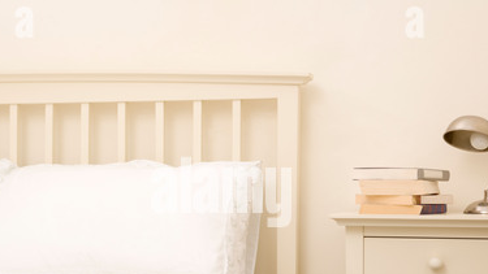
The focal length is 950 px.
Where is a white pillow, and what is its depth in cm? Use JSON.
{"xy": [113, 234], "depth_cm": 225.5}
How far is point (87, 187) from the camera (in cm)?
234.0
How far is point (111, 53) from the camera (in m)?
2.79
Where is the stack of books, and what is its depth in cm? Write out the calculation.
Location: (401, 191)
Endpoints: (359, 188), (452, 196)
Span in pixels = √((452 - 359)² + (196 - 188)²) = 93 px
Actual span ≈ 22.9 cm
Distance from the camera = focal length × actual span / span in pixels = 950 × 22.9 / 93 = 233.9 cm
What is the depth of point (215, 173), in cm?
234.2
